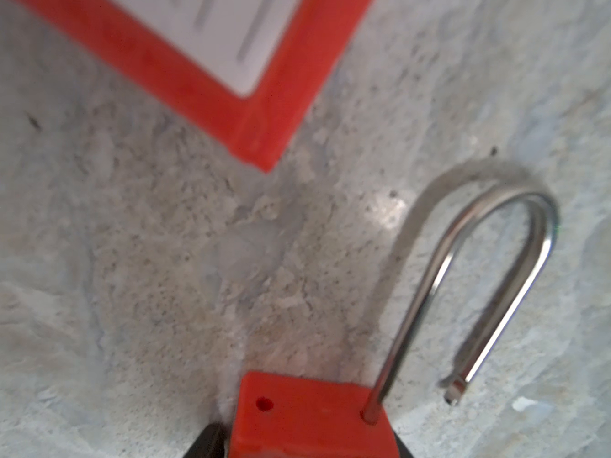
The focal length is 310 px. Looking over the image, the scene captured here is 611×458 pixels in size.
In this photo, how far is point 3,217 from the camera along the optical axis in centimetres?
6.0

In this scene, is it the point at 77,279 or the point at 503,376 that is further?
the point at 503,376

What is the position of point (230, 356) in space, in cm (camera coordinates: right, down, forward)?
(-2.0, 3.2, 7.7)

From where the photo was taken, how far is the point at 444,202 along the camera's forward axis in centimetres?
6.6

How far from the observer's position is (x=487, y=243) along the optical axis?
0.07 m

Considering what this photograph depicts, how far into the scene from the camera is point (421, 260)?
71 mm

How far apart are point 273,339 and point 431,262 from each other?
42mm

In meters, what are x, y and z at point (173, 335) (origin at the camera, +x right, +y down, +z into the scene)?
(-0.033, 0.025, 0.074)

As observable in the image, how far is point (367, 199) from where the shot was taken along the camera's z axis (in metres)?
0.07

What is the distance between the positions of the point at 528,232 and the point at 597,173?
0.01 m

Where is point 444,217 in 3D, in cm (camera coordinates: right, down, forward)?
(2.9, -0.2, 6.7)

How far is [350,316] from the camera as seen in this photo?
75mm

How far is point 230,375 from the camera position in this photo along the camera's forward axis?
8.0cm

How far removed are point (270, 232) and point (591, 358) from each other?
9.6 cm

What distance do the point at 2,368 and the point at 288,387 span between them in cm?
7.5

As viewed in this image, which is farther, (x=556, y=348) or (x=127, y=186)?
(x=556, y=348)

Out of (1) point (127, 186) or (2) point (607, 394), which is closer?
(1) point (127, 186)

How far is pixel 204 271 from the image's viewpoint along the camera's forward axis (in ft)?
0.22

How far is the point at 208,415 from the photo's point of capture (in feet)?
0.28

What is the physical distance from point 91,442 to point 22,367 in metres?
0.03
